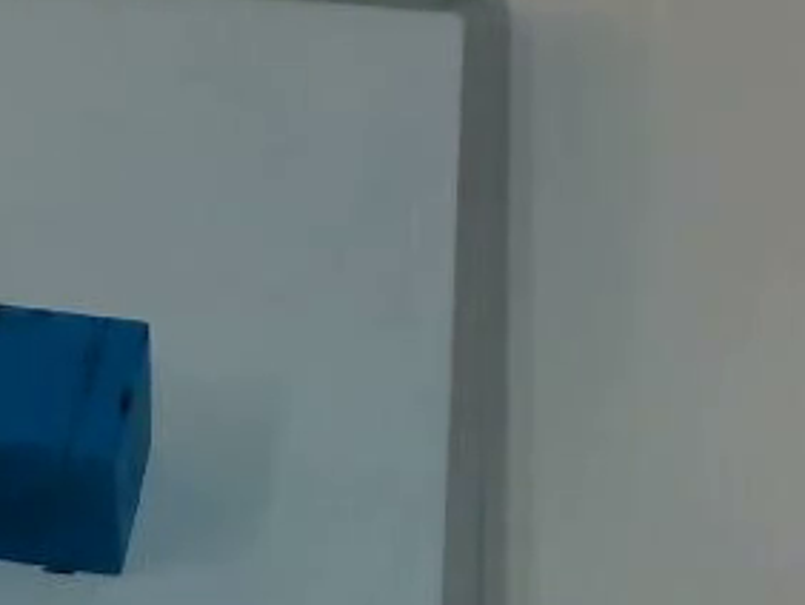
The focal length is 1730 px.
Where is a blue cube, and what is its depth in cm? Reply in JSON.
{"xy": [41, 429], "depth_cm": 43.2}
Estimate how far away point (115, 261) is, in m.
0.546
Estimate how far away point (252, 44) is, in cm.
61.5
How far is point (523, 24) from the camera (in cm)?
63.3
